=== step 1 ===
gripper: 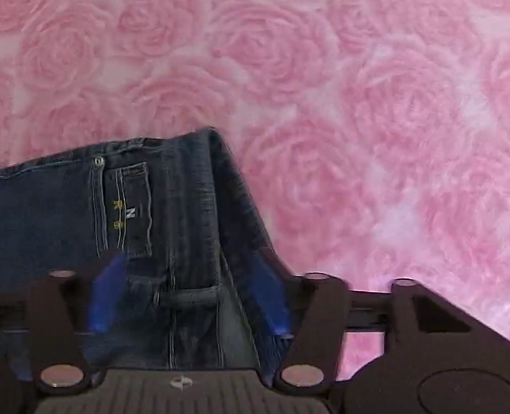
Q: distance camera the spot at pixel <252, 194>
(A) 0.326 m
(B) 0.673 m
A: (A) 0.326 m
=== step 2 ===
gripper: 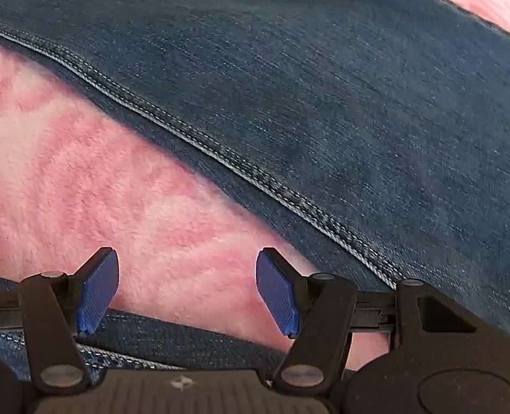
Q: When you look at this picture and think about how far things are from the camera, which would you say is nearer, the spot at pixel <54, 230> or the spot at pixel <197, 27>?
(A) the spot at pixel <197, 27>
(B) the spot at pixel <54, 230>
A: (B) the spot at pixel <54, 230>
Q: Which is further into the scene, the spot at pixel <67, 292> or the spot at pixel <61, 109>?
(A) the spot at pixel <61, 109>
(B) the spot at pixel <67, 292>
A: (A) the spot at pixel <61, 109>
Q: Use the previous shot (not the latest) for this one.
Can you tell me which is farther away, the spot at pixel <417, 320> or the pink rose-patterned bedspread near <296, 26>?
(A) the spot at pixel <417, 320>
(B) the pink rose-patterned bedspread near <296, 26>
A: (B) the pink rose-patterned bedspread near <296, 26>
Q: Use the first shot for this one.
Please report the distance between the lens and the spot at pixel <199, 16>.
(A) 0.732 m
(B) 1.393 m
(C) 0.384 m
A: (C) 0.384 m
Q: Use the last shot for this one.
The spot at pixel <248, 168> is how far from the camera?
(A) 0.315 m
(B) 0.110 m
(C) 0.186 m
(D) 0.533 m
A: (C) 0.186 m
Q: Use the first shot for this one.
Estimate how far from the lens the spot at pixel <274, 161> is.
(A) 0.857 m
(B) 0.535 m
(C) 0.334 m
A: (C) 0.334 m
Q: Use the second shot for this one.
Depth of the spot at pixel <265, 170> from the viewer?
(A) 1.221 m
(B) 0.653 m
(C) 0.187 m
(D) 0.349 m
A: (C) 0.187 m
